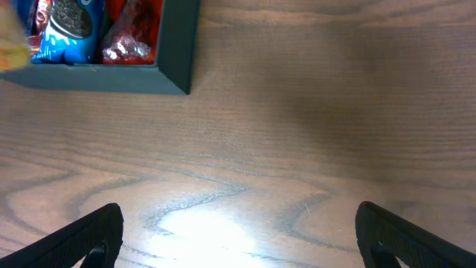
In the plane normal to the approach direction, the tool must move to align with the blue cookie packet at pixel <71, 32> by 14.9 cm left and 6.4 cm up.
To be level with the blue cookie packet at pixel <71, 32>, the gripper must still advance 16.1 cm.
